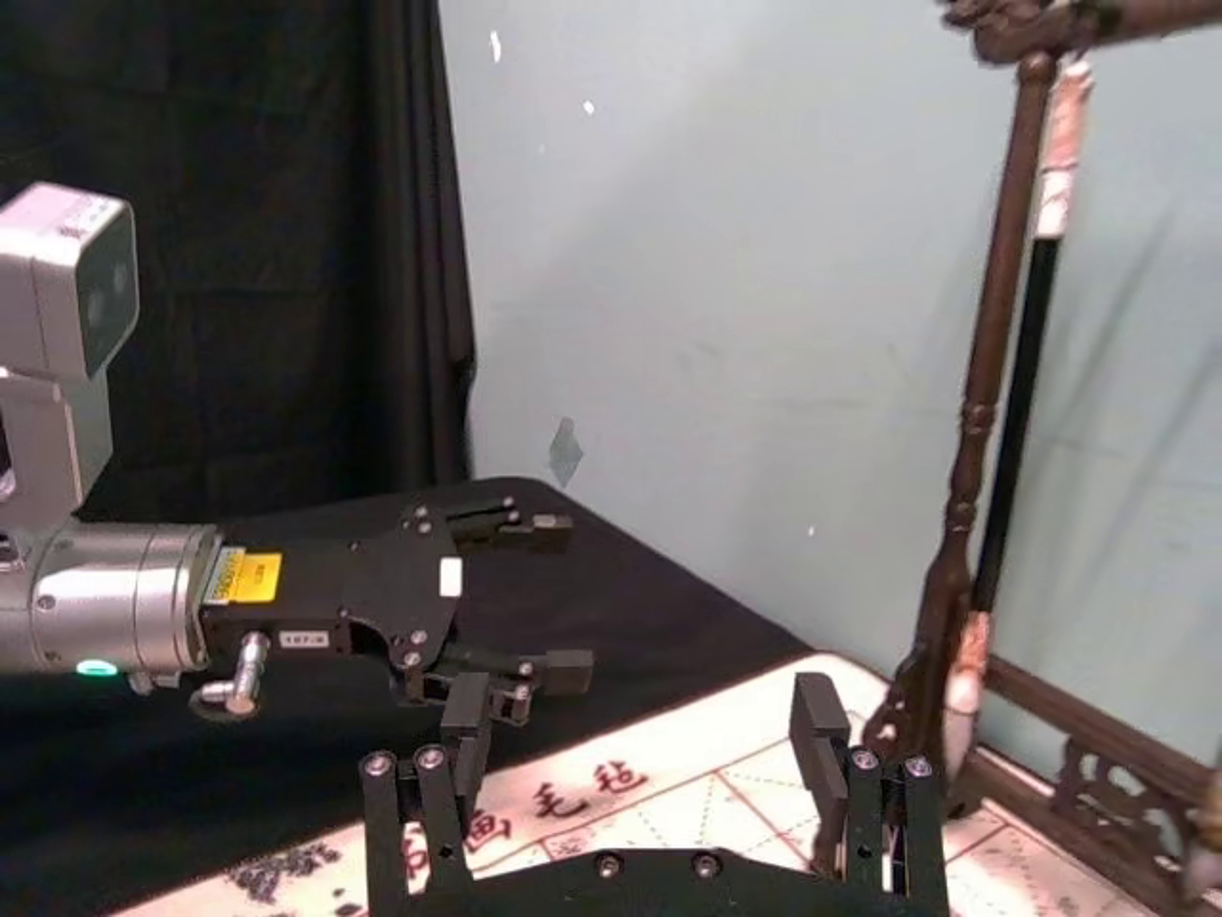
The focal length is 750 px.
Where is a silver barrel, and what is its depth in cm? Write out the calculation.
Location: (100, 593)
Edges: (110, 524), (110, 665)
Size in the image = 665 - 524 = 141 px
Real size ≈ 5.3 cm
Depth = focal length × real size / size in the image = 750 × 5.3 / 141 = 28.2 cm
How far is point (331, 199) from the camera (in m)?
0.820
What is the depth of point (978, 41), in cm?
26.9
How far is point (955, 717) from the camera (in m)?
0.297
